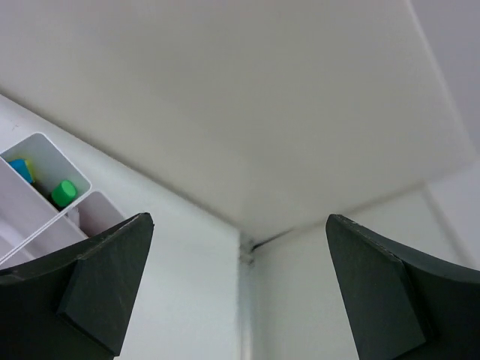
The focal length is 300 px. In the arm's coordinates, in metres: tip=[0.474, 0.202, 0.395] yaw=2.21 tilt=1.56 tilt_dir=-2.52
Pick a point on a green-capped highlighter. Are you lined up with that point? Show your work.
Green-capped highlighter: at (64, 193)
Spot straight below the gripper: (4, 336)
Offset right in the picture: about -0.028 m (as if seen from straight overhead; perspective puts the point's pixel right of the landing spot)
Offset up in the picture: about 0.143 m
Picture right, in the arm's axes = (cos(yaw), sin(yaw)) = (cos(2.21), sin(2.21)) = (-0.597, 0.803)
Picture up, in the arm's axes = (-sin(yaw), cos(yaw)) = (-0.803, -0.597)
Move = offset right * picture right + offset up * picture up = -0.028 * (-0.597, 0.803) + 0.143 * (-0.803, -0.597) = (-0.098, -0.108) m
Target = tip + move = (0.474, 0.202) + (-0.098, -0.108) = (0.376, 0.094) m
Length of the move = sqrt((-0.098)^2 + (-0.108)^2) = 0.146 m
Lined up (within 0.02 m)? 0.146 >= 0.02, so no
